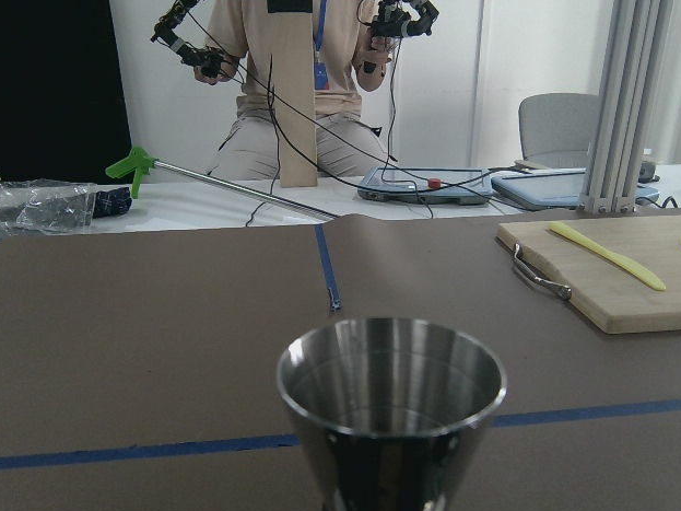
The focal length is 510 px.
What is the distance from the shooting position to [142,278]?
0.523 metres

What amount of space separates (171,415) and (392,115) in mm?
2417

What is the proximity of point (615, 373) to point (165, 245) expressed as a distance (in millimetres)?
485

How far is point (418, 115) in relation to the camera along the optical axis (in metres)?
2.601

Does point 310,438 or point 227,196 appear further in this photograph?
point 227,196

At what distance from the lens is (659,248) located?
1.757 ft

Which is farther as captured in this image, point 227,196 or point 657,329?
point 227,196

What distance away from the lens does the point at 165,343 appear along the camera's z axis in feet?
1.340

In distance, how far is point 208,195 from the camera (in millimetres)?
1204

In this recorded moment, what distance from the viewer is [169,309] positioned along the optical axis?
462 mm

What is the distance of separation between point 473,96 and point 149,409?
2566 mm

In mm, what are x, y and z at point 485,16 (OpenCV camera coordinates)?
(701, -1149, 2446)

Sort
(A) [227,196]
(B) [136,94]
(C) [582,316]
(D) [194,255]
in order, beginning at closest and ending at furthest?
(C) [582,316], (D) [194,255], (A) [227,196], (B) [136,94]

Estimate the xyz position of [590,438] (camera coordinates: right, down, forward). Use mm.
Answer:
(149, 109, 301)

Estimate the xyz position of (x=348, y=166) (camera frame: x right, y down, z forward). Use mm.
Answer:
(23, -270, 1551)

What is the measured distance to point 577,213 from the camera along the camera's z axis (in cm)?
68.3

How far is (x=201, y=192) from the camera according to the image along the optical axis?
123.7cm

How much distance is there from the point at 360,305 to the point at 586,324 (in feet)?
0.630

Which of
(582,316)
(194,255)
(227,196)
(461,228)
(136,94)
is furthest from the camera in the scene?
(136,94)

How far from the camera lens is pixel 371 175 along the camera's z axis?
1.240 m

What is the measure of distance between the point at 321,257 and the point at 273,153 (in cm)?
99.2

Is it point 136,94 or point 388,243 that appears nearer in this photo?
point 388,243

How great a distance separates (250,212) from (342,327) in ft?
2.742
